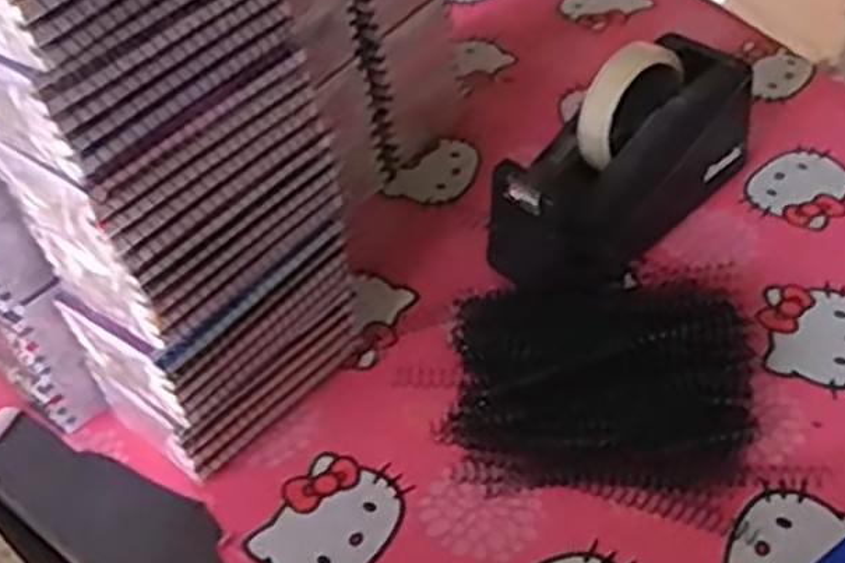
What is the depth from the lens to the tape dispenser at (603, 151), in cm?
67.1
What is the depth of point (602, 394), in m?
0.560
